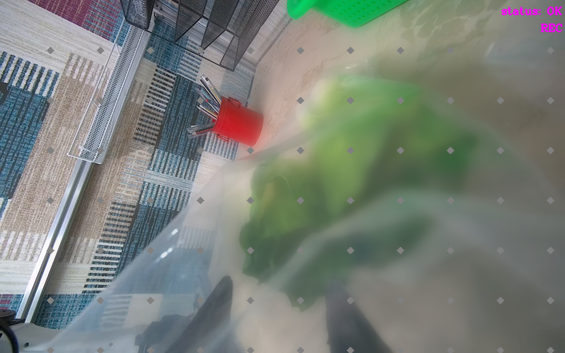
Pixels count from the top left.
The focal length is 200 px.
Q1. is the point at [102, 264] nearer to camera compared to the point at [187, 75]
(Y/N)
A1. Y.

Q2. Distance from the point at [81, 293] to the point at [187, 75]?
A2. 695 mm.

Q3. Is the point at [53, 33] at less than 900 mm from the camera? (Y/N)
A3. Y.

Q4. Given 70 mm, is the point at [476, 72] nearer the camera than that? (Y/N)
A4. N.

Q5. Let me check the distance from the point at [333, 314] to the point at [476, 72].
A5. 197 mm.

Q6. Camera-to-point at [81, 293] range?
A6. 557 mm.

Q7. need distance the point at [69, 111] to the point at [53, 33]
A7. 195 mm.

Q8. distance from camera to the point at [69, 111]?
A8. 548 mm.

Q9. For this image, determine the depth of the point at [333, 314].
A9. 83 mm.

